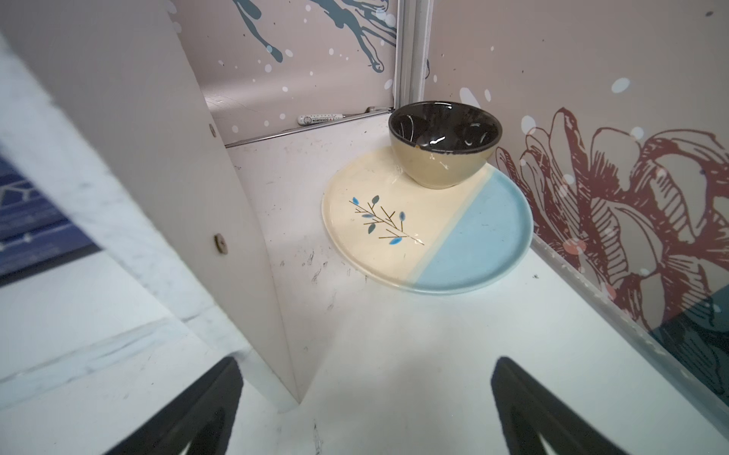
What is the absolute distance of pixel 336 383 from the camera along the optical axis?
16.8 cm

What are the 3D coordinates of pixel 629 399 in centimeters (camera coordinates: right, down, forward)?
(16.7, 10.2, 16.0)

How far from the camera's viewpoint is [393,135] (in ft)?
0.82

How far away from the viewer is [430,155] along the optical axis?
0.23 meters

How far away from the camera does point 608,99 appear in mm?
213

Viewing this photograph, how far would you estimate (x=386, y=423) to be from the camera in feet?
0.50

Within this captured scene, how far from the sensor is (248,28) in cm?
36.5

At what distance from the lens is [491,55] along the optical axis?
0.994ft

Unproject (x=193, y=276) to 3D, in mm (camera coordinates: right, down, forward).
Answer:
(-49, 14, 73)

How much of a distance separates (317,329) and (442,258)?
4.64 inches

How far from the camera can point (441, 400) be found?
0.527 feet

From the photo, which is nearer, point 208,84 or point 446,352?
point 446,352

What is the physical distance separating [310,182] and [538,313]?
0.850 ft

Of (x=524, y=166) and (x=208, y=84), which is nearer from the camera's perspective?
(x=524, y=166)

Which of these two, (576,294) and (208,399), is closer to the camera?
(208,399)

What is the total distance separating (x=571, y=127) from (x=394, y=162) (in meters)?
0.18

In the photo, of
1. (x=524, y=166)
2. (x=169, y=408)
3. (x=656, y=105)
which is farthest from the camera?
(x=524, y=166)

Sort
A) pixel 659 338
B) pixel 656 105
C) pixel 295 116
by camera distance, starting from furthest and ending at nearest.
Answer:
pixel 295 116 → pixel 659 338 → pixel 656 105

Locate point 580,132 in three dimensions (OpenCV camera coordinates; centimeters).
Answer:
(20.3, -8.2, 23.9)

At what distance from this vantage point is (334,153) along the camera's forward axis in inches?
14.10

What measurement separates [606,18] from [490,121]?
0.10 meters

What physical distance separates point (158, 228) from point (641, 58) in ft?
1.01

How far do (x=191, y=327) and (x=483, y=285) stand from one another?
197mm
